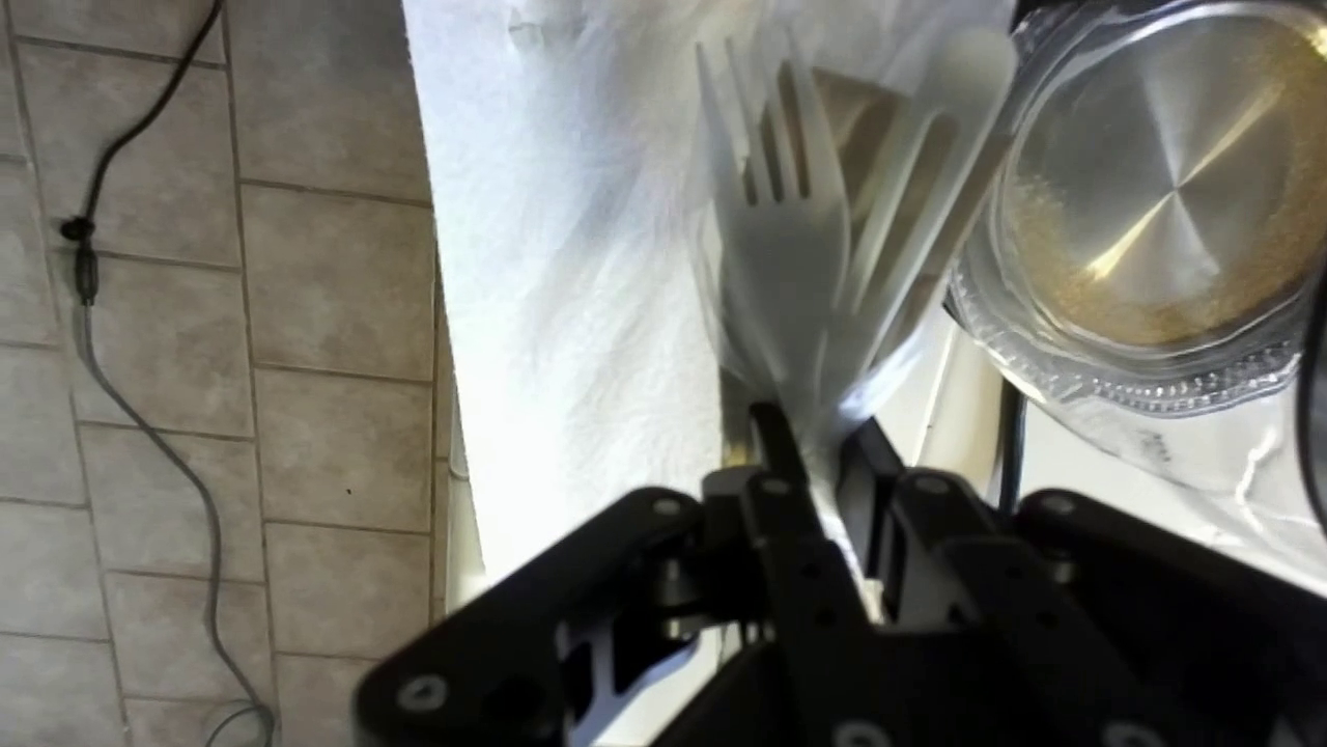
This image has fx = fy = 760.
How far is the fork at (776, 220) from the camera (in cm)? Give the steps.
True size ~ 3.0 cm
Edges: (719, 226), (847, 214)
Size in the image = sqrt((847 - 719)**2 + (226 - 214)**2) = 129 px
Depth = focal length * true size / size in the image = 760 * 3.0 / 129 = 17.7 cm
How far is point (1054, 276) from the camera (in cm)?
24.7
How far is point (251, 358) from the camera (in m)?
1.277
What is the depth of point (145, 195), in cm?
117.4
